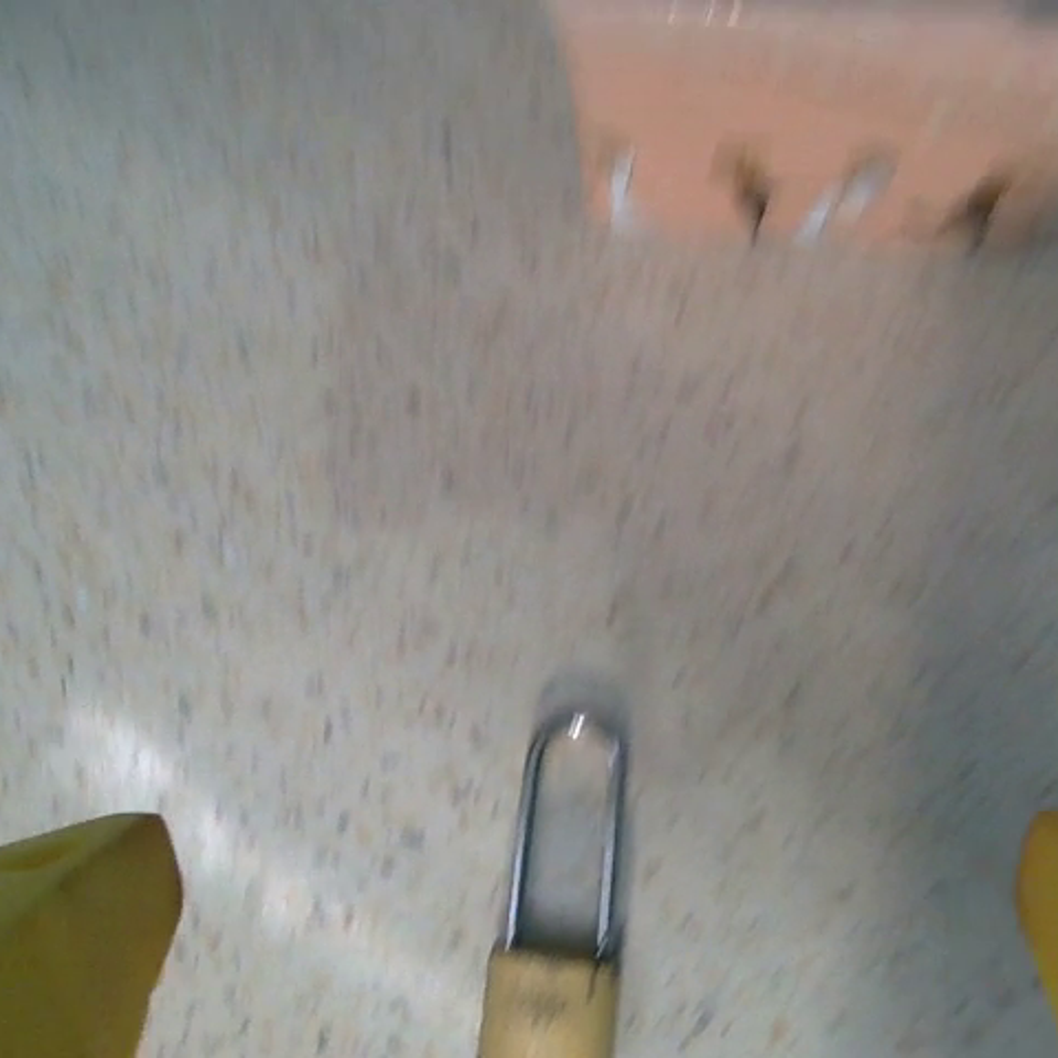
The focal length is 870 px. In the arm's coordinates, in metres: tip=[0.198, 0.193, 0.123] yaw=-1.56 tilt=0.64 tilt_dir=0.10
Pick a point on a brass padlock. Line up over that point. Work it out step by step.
Brass padlock: pixel (552, 992)
Going straight down, the gripper lands at: (625, 767)
Gap right in the picture ~ -0.017 m
Gap up in the picture ~ -0.047 m
Picture right, in the arm's axes = (cos(yaw), sin(yaw)) = (cos(-1.56), sin(-1.56)) = (0.011, -1.000)
Picture up, in the arm's axes = (-sin(yaw), cos(yaw)) = (1.000, 0.011)
Move = gap right * picture right + gap up * picture up = -0.017 * (0.011, -1.000) + (-0.047) * (1.000, 0.011) = (-0.047, 0.016) m
New position = tip + move = (0.198, 0.193) + (-0.047, 0.016) = (0.151, 0.209) m
Length of the move = sqrt((-0.047)**2 + 0.016**2) = 0.050 m
Lined up before the move (within 0.02 m)? 0.050 >= 0.02, so no
